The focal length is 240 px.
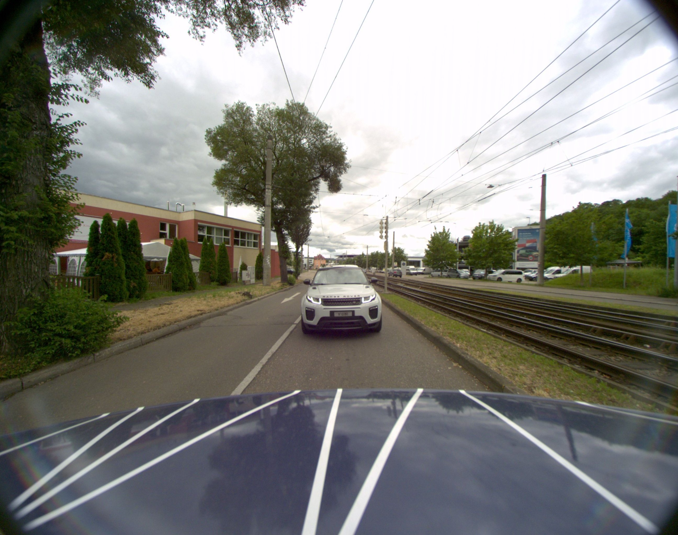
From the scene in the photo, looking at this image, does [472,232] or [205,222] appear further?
[472,232]

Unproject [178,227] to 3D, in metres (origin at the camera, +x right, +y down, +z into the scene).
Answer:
(-16.47, -4.28, 24.16)

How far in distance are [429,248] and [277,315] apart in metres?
42.3

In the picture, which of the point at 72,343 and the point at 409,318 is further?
the point at 409,318

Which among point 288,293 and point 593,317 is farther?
point 288,293

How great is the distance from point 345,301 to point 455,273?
152 feet

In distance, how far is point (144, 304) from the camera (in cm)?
1033

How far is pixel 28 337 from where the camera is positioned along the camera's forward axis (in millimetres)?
3565

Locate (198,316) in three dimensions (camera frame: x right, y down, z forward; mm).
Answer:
(-4644, 1501, 7781)

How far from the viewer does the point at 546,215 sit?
23704 mm

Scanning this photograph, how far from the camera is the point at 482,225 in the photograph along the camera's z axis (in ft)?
112

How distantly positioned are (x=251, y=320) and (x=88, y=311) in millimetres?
4006

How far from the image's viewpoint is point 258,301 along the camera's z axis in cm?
1218

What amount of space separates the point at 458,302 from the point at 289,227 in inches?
551

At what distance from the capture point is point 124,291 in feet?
32.1

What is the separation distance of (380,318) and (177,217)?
26.3 meters

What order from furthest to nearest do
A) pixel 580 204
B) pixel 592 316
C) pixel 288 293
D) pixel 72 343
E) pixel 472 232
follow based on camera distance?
pixel 472 232 > pixel 580 204 > pixel 288 293 > pixel 592 316 > pixel 72 343

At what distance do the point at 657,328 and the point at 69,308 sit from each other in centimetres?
1481

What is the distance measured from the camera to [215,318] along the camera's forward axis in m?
8.12

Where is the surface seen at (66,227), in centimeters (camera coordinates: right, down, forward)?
(-457, -71, 397)

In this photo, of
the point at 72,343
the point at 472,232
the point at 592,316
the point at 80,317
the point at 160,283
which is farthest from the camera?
the point at 472,232

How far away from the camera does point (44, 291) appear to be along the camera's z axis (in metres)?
3.89

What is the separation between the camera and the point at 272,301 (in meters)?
12.7
